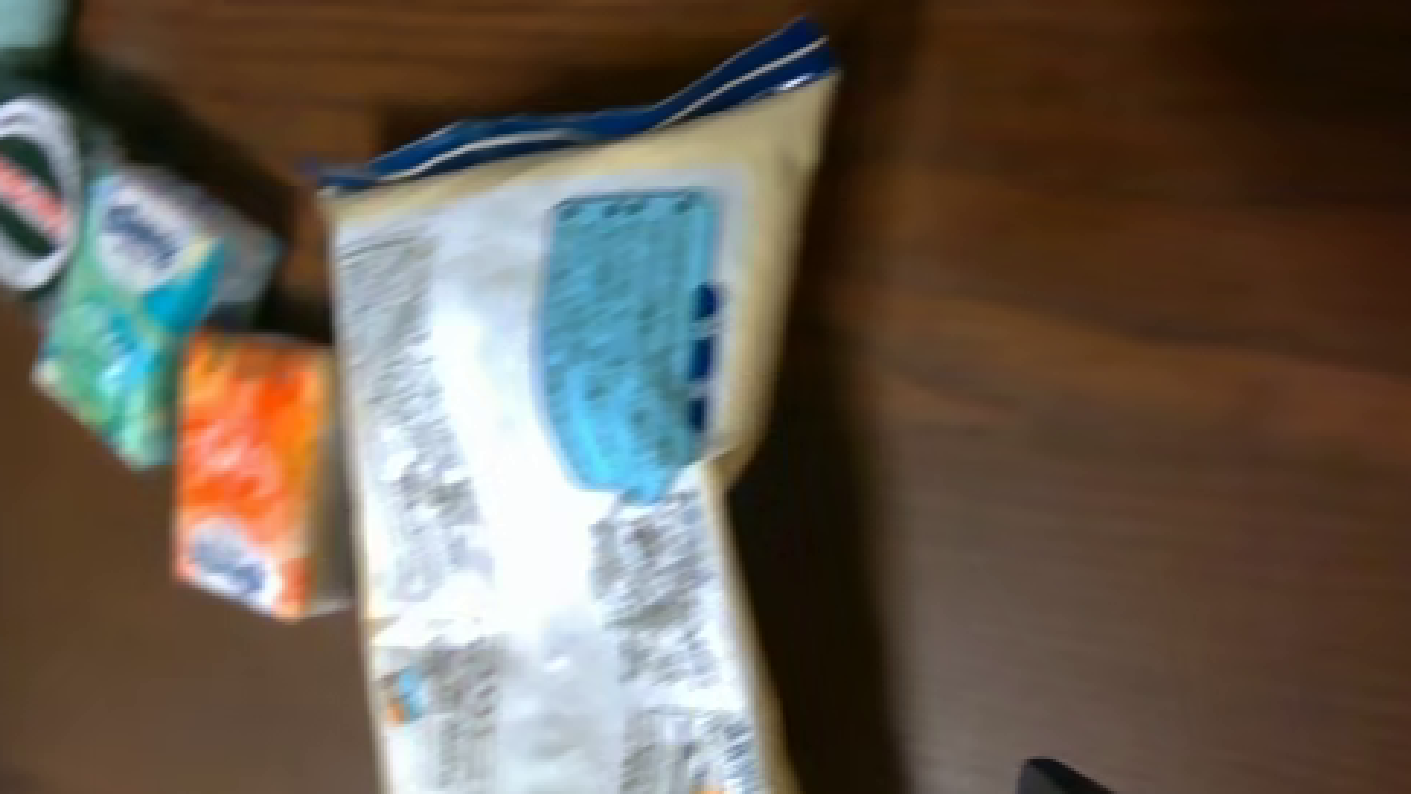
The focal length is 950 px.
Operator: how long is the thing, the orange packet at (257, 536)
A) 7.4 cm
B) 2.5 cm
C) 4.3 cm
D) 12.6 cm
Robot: A
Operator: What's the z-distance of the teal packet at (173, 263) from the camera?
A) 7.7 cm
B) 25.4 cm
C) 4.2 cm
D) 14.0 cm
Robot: B
